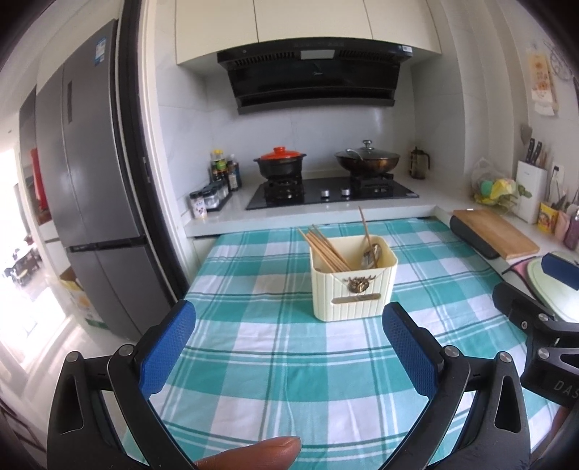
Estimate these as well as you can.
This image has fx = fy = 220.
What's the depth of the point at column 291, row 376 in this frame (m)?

0.326 meters

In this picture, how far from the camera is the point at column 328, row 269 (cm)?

44.9 centimeters

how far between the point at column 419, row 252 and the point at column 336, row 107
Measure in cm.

96.1 centimeters

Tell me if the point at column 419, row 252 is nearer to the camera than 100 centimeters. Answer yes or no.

Yes

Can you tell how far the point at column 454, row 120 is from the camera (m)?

0.728 meters

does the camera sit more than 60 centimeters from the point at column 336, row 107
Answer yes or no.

Yes

